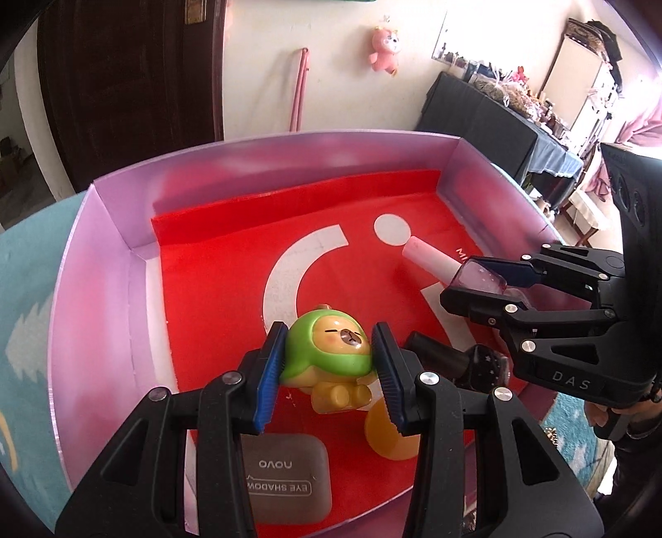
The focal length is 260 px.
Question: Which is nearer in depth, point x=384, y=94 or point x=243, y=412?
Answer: That would be point x=243, y=412.

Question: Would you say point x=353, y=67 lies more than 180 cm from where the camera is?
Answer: no

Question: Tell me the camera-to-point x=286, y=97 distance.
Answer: 92.3 cm or so.

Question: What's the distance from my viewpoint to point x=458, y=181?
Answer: Estimated at 22.3 cm.

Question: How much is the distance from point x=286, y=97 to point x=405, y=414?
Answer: Estimated: 116.9 cm.

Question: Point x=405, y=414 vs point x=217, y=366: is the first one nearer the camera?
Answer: yes

